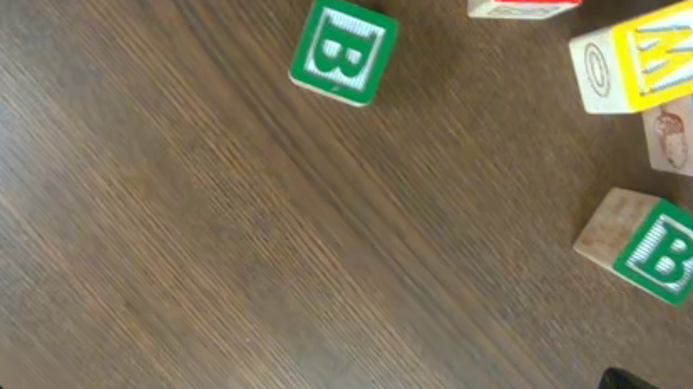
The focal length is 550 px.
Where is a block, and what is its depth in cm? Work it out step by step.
Position in the image: (350, 34)
Edge pixels: (328, 94), (359, 8)
Span in pixels = sqrt((359 - 328)^2 + (94 - 8)^2) = 91 px
True span ≈ 3.1 cm
Distance = focal length * true span / span in pixels = 550 * 3.1 / 91 = 18.7 cm
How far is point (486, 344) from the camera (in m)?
0.235
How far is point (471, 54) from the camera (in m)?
0.213
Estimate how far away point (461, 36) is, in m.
0.212
